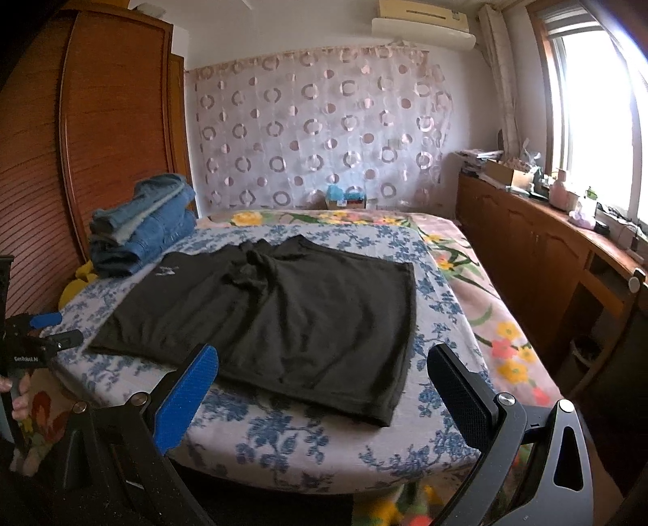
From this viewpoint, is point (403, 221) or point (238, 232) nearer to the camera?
point (238, 232)

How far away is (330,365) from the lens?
144 millimetres

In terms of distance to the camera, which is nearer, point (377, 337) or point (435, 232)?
point (377, 337)

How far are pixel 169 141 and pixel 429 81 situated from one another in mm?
1947

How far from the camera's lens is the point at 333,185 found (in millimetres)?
2030

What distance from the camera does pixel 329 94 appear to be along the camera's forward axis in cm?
165.0

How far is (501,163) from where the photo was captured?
51.84 inches

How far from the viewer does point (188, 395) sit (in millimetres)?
80

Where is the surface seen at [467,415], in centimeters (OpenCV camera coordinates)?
(5.1, 4.6, 7.0)

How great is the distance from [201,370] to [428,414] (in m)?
0.126

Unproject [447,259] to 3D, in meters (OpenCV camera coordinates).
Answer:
(0.479, -0.087, 0.876)

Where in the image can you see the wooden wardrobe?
[81, 142]

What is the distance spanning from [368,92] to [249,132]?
1.035 m

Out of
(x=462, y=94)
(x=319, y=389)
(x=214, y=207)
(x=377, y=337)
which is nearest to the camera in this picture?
(x=319, y=389)

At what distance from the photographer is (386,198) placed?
201.1 cm

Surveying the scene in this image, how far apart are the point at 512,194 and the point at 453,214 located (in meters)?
0.812

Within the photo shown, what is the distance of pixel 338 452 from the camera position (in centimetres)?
10.3

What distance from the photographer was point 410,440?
0.374 feet
